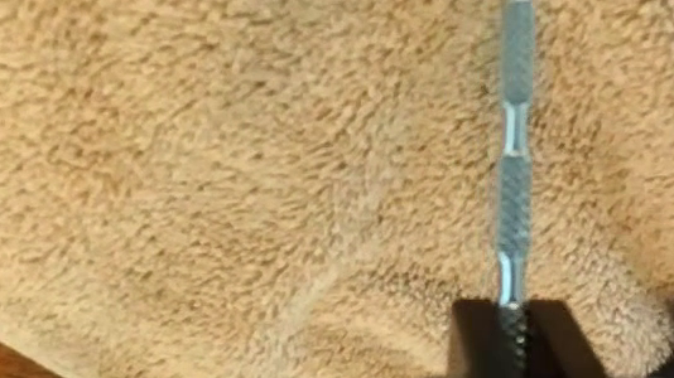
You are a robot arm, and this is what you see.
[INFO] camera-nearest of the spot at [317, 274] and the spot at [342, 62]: The spot at [342, 62]
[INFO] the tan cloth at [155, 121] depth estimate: 21.6 cm
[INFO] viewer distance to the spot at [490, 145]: 24.3 cm
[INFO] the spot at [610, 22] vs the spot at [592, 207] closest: The spot at [610, 22]
